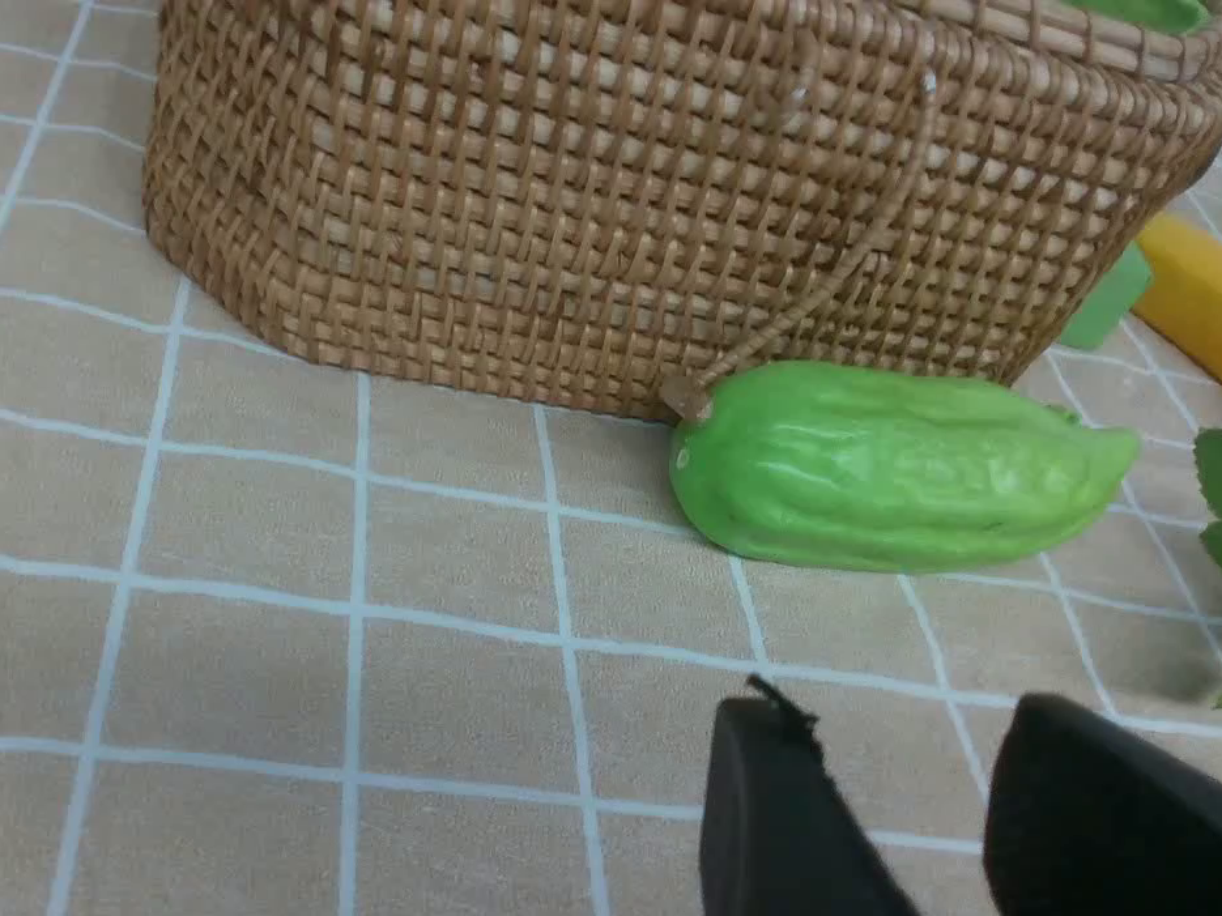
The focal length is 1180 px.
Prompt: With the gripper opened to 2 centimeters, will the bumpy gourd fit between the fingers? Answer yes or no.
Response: no

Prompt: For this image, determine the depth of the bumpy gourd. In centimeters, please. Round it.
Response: The depth is 26 centimeters.

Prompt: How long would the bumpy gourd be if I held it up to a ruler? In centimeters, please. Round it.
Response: Best guess, 11 centimeters.

